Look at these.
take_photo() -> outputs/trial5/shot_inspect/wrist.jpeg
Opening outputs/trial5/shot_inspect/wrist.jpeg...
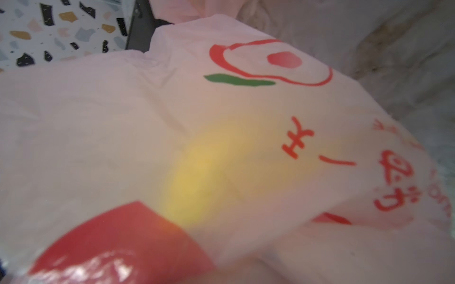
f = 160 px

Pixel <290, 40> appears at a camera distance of 200 millimetres.
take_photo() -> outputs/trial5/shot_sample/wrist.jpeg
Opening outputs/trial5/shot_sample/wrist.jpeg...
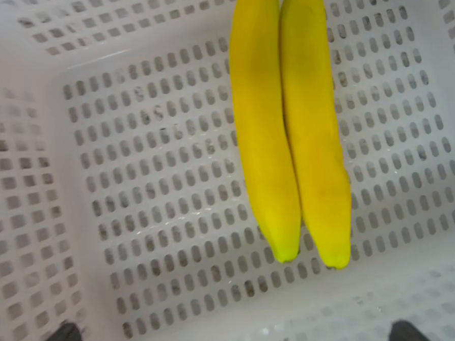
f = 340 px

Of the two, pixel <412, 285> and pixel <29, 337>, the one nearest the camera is pixel <29, 337>.
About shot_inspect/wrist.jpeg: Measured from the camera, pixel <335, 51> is 173 millimetres away.
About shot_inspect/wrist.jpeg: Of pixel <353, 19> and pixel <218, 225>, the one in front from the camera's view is pixel <218, 225>.
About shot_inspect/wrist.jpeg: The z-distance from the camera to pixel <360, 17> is 154 millimetres.
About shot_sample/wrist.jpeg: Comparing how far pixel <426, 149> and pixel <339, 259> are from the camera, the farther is pixel <426, 149>.
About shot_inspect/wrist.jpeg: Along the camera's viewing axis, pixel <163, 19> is 189 millimetres out.
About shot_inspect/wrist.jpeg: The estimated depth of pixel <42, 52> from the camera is 450 millimetres.
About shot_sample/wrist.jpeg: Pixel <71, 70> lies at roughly 241 millimetres from the camera.
